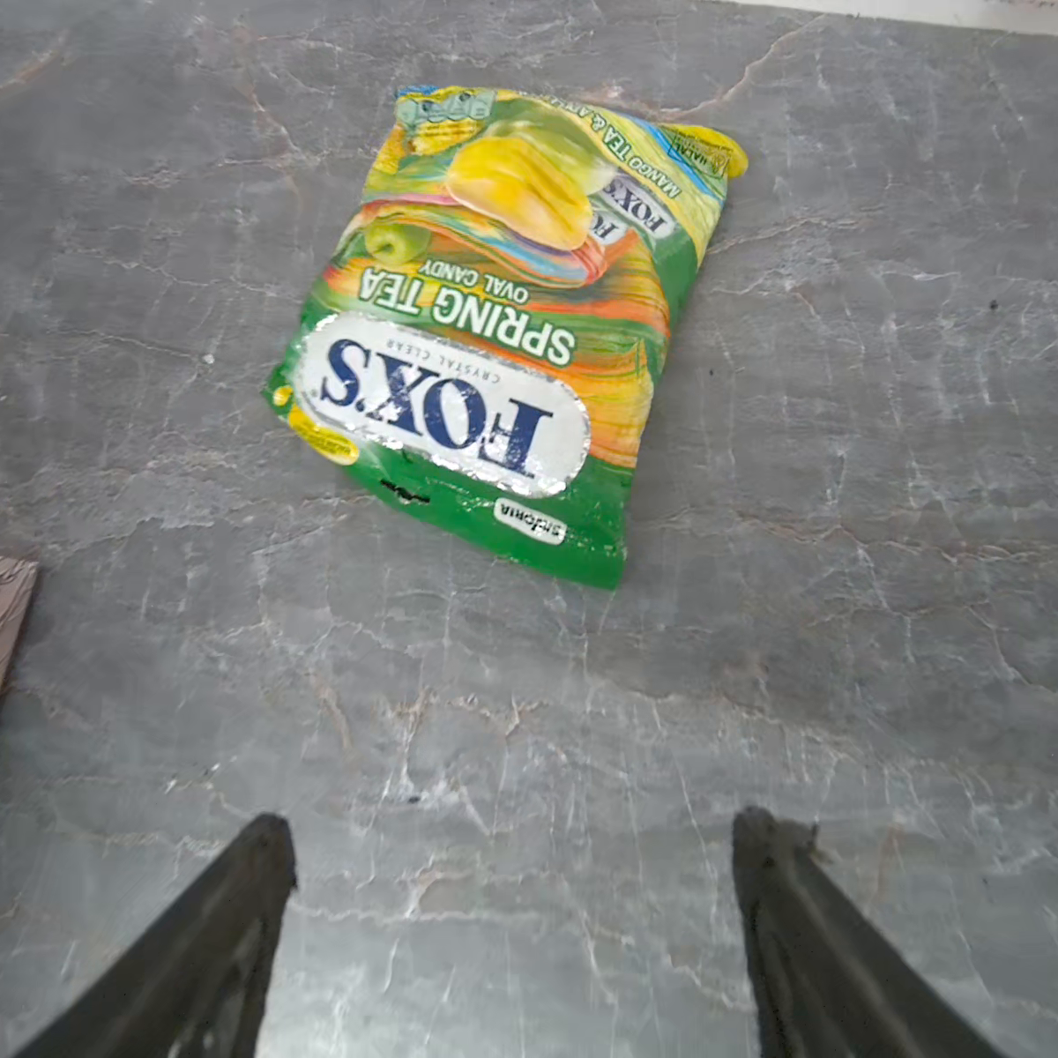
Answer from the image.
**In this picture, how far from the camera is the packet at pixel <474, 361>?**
Approximately 0.178 m.

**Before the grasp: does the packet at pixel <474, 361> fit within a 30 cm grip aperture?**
yes

